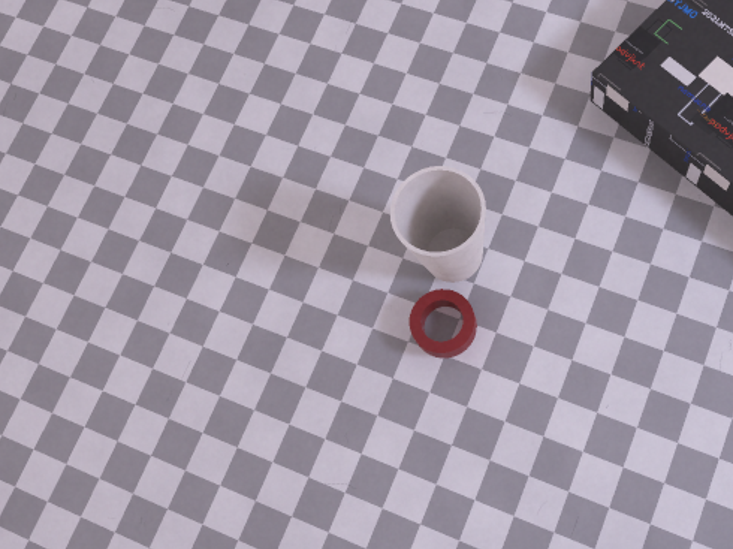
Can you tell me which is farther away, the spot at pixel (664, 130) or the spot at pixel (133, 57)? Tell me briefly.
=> I'd go with the spot at pixel (133, 57).
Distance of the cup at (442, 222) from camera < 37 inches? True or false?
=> true
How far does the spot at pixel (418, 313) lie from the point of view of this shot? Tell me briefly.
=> I'd estimate 26.1 inches.
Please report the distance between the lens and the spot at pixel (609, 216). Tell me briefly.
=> I'd estimate 26.5 inches.
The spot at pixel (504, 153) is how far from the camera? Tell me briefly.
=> Maybe 27.8 inches.
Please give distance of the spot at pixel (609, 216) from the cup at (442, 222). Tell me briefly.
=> Close to 5.1 inches.
